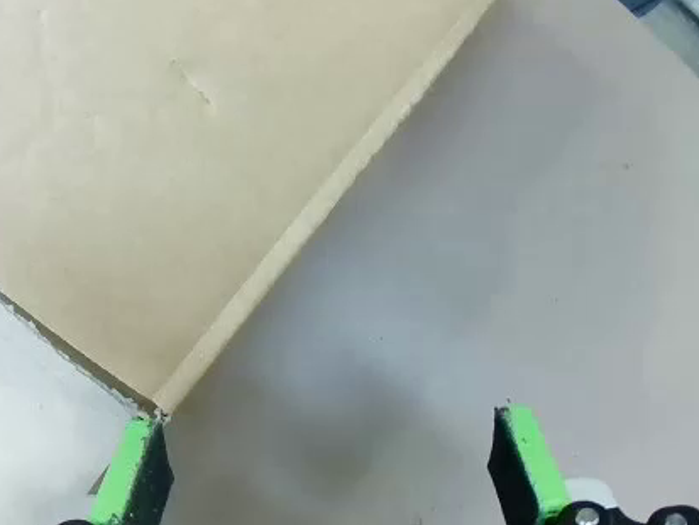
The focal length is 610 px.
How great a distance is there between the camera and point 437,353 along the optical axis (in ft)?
0.87

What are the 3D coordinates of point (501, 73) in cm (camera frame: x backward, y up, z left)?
(-29.3, 9.4, -7.8)

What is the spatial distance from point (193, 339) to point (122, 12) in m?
0.08

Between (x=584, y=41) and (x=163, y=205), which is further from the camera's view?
(x=584, y=41)

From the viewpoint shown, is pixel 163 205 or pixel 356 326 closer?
pixel 163 205

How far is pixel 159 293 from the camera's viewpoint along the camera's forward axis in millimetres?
138

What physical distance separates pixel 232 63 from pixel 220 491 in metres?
0.18

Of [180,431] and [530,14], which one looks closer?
[180,431]

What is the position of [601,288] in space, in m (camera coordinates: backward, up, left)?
(-0.288, -0.013, -0.126)

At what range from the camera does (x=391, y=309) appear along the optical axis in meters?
0.27

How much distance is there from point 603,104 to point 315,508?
0.25 meters

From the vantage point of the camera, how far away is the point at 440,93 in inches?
11.19

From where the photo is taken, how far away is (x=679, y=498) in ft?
0.93

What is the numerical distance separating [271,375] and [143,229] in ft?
0.42

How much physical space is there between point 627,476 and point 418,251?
0.16m

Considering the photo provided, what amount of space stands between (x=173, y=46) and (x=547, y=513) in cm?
12.7

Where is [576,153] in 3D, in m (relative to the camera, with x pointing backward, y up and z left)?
(-0.296, 0.055, -0.117)

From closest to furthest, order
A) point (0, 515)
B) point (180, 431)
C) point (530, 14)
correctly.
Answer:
point (0, 515), point (180, 431), point (530, 14)

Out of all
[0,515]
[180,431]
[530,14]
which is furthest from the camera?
[530,14]

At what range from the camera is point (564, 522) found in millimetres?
95

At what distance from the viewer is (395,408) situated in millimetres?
259

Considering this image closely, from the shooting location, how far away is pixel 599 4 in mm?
316

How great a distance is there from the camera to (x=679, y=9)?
1.52 metres
